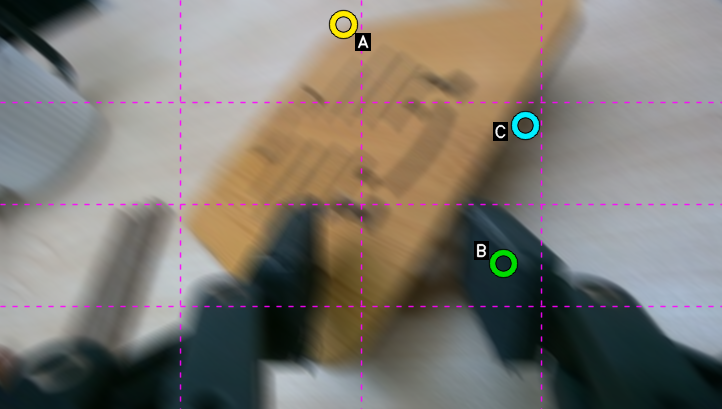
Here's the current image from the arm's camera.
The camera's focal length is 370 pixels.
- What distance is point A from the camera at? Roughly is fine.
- 23 cm
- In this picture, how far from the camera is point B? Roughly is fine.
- 7 cm
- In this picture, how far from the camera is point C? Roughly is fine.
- 14 cm
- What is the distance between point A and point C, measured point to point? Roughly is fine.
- 14 cm
